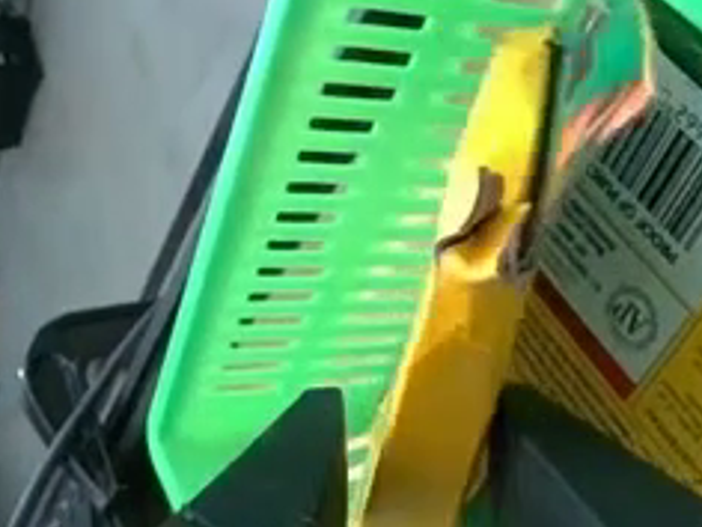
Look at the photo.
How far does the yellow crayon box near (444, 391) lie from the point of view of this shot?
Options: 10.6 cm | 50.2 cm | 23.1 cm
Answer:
10.6 cm
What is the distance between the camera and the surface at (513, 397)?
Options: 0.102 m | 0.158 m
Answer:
0.102 m
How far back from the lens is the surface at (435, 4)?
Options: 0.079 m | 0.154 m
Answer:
0.154 m
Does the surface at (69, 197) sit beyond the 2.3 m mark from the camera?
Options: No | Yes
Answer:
Yes
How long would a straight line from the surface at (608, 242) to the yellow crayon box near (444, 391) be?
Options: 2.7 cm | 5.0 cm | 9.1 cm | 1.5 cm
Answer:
5.0 cm
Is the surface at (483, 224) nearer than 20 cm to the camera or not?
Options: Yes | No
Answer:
Yes
